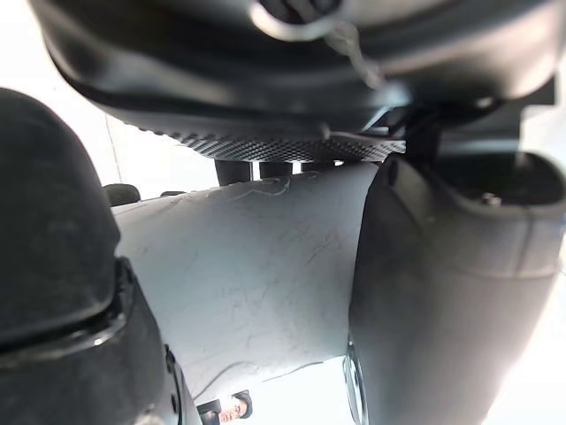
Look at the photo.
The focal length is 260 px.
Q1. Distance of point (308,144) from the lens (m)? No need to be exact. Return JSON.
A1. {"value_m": 0.07}

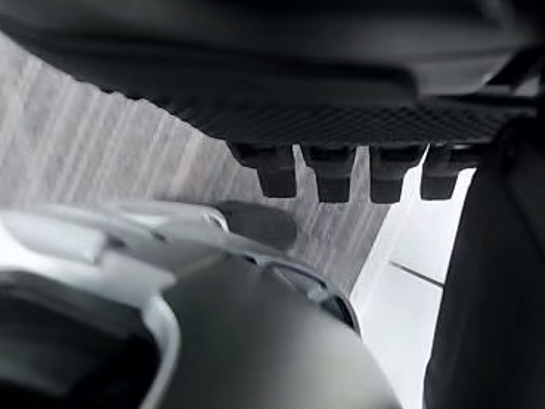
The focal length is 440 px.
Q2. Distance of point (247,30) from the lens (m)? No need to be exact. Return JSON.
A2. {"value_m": 0.05}

